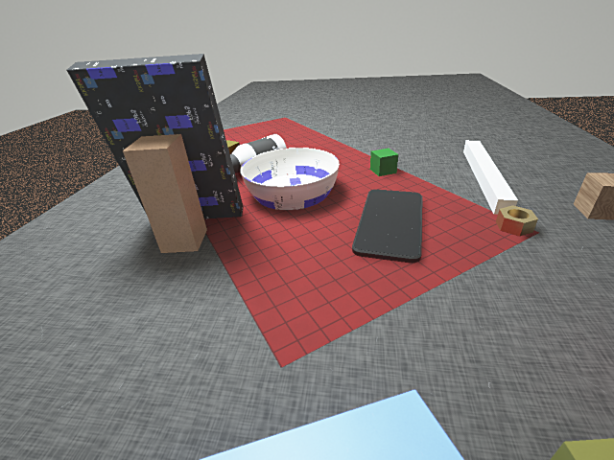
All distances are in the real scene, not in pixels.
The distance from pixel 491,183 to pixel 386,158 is 14.2 centimeters.
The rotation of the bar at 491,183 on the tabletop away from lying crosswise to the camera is 78°.
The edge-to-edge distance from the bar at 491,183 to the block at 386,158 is 11.0 centimeters.
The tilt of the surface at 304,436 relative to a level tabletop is 10°.
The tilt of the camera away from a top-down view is 57°.
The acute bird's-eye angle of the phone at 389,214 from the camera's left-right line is 73°.
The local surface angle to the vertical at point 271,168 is 22°.
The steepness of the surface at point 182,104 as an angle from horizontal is 77°.
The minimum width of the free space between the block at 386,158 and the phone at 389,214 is 5.7 centimeters.
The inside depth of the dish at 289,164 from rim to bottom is 3.8 centimeters.
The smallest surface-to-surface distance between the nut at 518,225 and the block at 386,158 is 16.6 centimeters.
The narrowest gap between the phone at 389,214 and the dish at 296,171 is 4.6 centimeters.
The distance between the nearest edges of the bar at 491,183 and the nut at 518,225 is 0.8 centimeters.
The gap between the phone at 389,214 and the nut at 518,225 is 8.0 centimeters.
